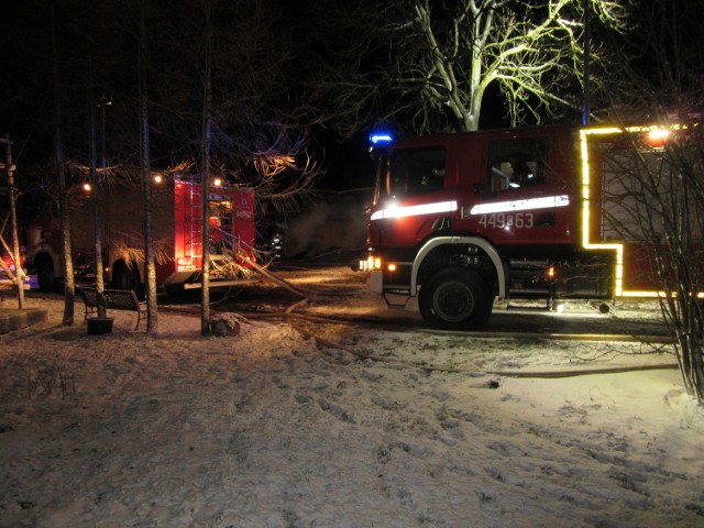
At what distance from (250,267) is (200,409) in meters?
8.39

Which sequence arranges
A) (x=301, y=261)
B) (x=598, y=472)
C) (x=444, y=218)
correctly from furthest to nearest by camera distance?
(x=301, y=261)
(x=444, y=218)
(x=598, y=472)

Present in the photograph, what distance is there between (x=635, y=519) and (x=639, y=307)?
346 inches

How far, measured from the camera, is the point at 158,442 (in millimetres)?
4020

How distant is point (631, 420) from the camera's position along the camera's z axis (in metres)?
4.42

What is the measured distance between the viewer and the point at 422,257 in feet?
28.3

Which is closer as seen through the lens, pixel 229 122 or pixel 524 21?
pixel 229 122

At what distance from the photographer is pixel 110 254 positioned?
14.0m

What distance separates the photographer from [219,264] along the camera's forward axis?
11.9 m

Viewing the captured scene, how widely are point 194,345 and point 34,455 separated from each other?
12.2 feet

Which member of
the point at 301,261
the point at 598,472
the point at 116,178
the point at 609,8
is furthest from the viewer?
the point at 301,261

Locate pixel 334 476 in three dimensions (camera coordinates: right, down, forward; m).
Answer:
(-0.11, 1.39, 3.49)

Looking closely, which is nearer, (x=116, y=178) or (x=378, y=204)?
(x=378, y=204)

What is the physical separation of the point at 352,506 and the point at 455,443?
1205 millimetres

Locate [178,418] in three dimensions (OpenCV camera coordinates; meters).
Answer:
(-1.46, 1.31, 4.52)

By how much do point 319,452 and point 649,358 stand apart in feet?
15.2

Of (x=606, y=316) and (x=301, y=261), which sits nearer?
(x=606, y=316)

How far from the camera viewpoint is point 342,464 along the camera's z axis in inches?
144

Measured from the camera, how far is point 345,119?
16.7 meters

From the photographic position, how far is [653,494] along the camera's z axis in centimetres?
327

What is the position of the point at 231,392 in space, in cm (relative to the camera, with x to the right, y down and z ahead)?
(-120, 127, 531)

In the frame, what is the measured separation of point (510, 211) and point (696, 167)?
155 inches

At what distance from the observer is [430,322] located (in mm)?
8891
